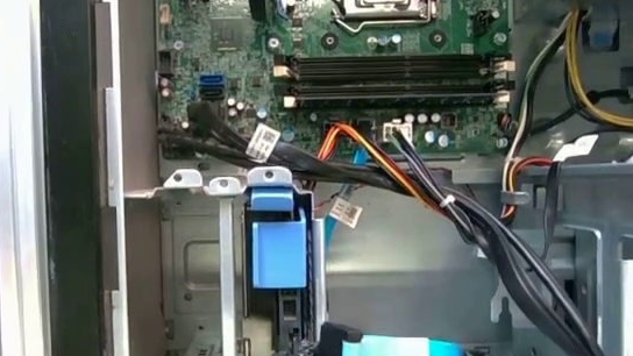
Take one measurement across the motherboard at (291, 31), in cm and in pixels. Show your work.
Actual size ≈ 24.3 cm
Edge pixels: (158, 31), (509, 31)
Size in the image = 509 − 158 = 351 px
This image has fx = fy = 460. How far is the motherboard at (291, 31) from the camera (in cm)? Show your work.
Distance from the camera = focal length × actual size / size in the image = 460 × 24.3 / 351 = 31.8 cm
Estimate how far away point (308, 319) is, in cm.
19.1
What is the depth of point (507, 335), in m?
0.336
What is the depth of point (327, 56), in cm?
31.3
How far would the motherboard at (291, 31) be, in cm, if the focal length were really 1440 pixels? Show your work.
Distance from the camera = focal length × actual size / size in the image = 1440 × 24.3 / 351 = 99.7 cm
